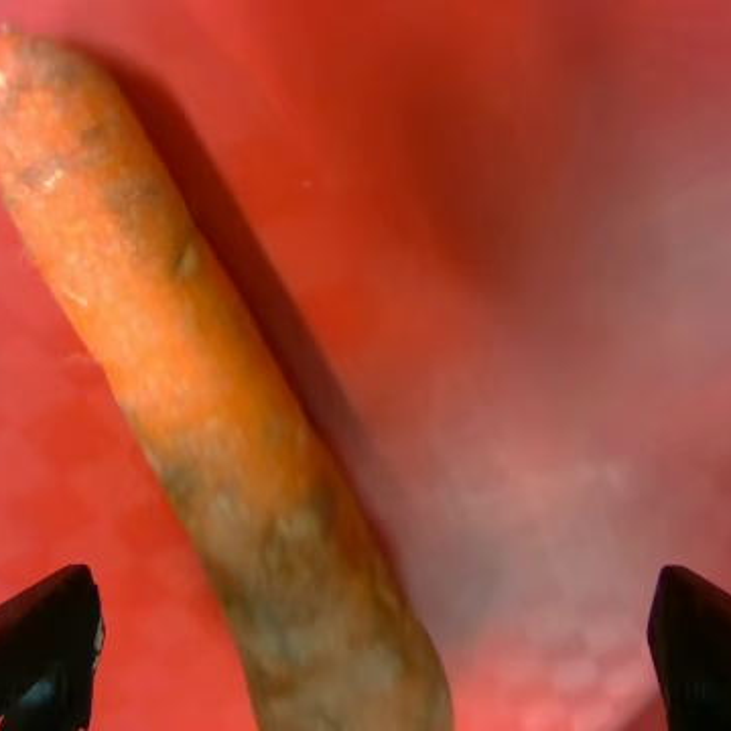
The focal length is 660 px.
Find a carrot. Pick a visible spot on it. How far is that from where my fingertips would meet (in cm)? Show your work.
Where the fingertips would meet: pixel (374, 600), depth ≈ 9.5 cm
Carrot: pixel (331, 640), depth ≈ 10.3 cm
Ahead = object depth - fingertip depth = 10.3 - 9.5 = 0.8 cm
Right of the fingertips ≈ -0.7 cm
Down from the fingertips ≈ 0.9 cm
Total distance = √(ahead² + right² + down²) = √(0.8² + (-0.7)² + 0.9²) = 1.4 cm
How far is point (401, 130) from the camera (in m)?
0.094
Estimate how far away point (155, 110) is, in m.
0.087
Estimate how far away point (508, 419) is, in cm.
12.3
